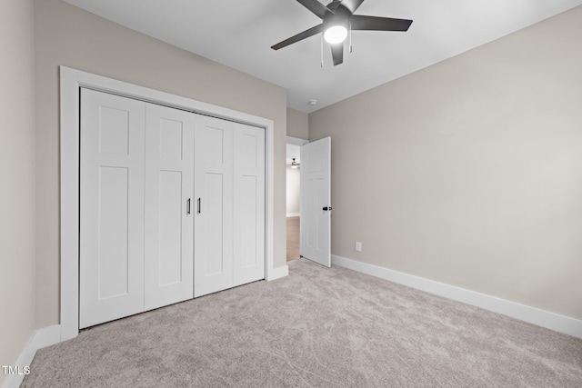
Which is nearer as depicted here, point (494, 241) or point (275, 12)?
point (275, 12)

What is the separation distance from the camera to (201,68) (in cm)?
267

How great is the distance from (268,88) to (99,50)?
180 centimetres

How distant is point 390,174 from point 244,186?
6.40ft

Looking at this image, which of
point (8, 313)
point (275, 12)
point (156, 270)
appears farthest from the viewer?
point (156, 270)

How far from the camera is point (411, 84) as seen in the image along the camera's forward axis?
3.02 m

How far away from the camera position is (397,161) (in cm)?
318

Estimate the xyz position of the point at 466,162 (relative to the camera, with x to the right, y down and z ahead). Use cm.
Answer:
(187, -34, 259)

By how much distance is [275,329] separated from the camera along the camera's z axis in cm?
203

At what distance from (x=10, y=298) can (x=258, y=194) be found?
2237mm

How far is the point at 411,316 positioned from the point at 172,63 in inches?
135

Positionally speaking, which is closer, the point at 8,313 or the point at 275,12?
the point at 8,313

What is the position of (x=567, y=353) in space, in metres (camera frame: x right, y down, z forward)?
(2.00, 1.16, 1.75)

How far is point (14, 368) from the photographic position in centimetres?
137

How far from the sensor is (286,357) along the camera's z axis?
1684 millimetres

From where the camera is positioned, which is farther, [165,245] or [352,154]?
[352,154]

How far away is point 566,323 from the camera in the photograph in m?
2.01

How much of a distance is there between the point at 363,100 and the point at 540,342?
3.17 meters

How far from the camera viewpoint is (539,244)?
7.07 feet

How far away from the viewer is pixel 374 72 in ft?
9.89

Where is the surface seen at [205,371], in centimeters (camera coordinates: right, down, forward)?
(-55, 114, 155)

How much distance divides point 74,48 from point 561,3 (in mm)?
3921

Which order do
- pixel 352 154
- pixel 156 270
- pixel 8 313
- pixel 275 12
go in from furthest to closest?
pixel 352 154, pixel 156 270, pixel 275 12, pixel 8 313
